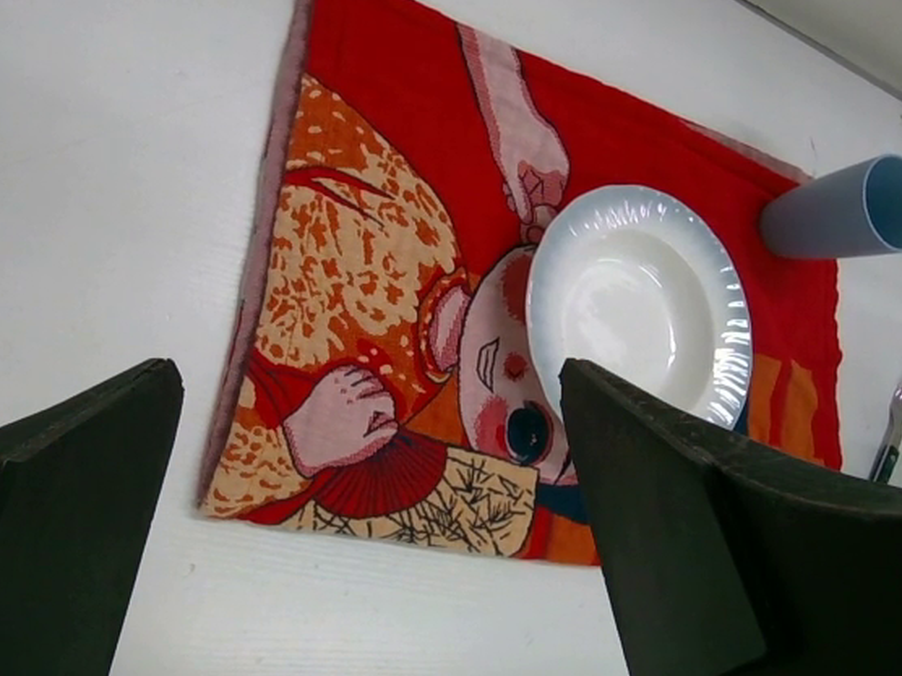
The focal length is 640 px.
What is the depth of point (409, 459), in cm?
39.9
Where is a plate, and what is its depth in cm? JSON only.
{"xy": [636, 289], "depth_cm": 48.7}
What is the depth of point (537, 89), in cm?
49.0
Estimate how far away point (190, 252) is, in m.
0.374
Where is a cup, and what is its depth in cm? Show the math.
Pixel: (849, 213)
Edge pixels: (833, 172), (833, 256)
Apparent size = 256 - 172 = 84 px
Actual size ~ 6.8 cm
Depth = focal length * actual size / apparent size = 640 * 6.8 / 84 = 51.8 cm
